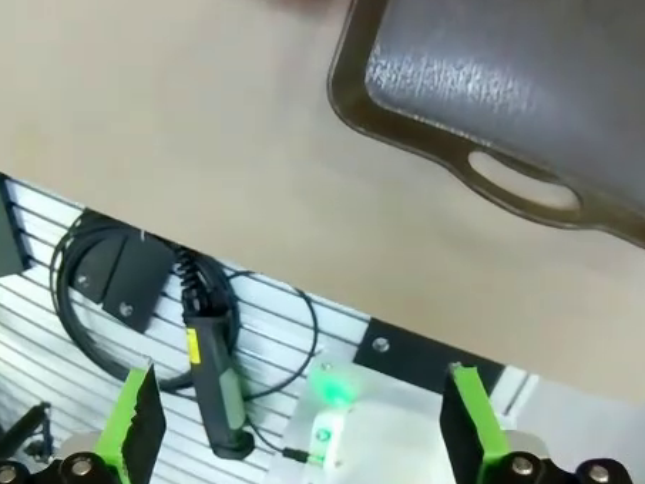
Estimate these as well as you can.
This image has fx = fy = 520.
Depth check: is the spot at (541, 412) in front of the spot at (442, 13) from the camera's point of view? Nope
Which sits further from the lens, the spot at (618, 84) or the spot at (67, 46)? The spot at (67, 46)
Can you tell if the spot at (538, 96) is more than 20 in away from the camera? Nope
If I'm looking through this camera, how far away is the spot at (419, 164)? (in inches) 13.6 in
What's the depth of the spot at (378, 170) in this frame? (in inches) 13.8 in
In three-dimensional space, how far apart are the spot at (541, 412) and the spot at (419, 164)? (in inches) 51.6 in
